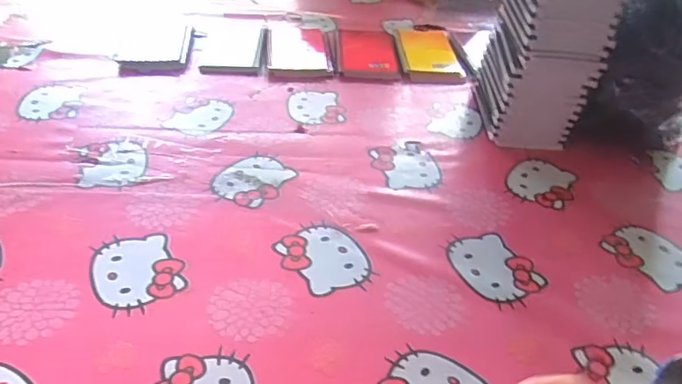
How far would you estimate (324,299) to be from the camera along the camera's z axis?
43.8cm

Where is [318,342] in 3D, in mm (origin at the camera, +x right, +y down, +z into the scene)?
(-18, 119, 406)

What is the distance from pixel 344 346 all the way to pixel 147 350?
151 millimetres

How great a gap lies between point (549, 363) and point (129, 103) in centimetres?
54.8

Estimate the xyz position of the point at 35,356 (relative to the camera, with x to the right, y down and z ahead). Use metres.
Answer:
(-0.227, 0.122, 0.383)

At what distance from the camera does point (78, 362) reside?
0.38 meters

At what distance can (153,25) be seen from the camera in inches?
31.48

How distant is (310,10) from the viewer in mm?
906

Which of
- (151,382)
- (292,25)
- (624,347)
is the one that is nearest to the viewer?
(151,382)

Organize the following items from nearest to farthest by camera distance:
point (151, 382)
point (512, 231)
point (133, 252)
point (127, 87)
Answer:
1. point (151, 382)
2. point (133, 252)
3. point (512, 231)
4. point (127, 87)

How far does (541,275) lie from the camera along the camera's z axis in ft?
1.56

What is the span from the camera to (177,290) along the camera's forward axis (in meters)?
0.44

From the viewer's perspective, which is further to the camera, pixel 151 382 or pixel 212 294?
pixel 212 294

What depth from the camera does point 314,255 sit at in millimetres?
474

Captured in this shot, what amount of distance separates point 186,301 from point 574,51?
477mm

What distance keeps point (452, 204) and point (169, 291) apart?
29.2 centimetres

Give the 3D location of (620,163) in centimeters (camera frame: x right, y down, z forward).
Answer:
(33.8, -3.5, 62.2)

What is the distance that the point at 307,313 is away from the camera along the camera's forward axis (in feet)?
1.40

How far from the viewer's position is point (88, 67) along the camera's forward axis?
0.70 metres

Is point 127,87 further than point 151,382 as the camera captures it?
Yes

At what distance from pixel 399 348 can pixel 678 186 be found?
0.41 meters

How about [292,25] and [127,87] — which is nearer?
[127,87]

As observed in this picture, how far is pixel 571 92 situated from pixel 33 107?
0.64 meters
